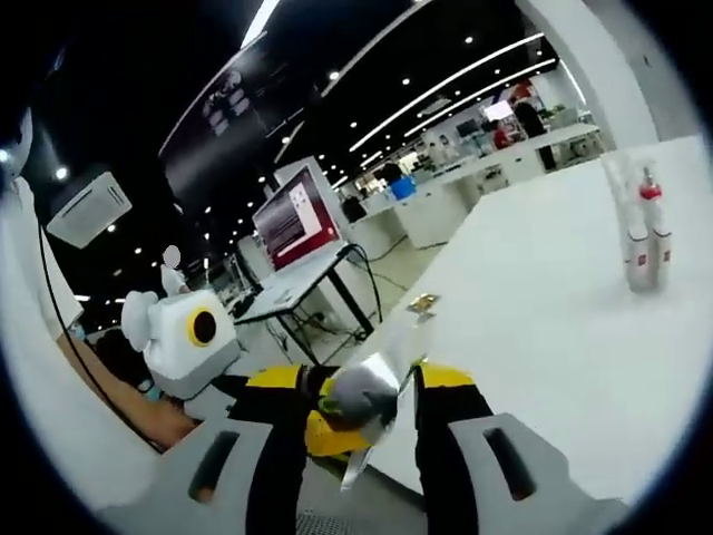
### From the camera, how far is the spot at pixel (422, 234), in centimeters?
Close to 306.3 centimeters.

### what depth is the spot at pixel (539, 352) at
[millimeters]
Close to 213 millimeters.

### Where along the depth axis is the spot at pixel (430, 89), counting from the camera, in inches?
152.0 inches.

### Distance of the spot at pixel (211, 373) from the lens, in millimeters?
The depth is 132 millimeters.

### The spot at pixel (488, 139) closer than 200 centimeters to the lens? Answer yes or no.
No.

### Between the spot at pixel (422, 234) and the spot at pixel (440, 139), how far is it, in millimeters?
I'd say 3253 millimeters.

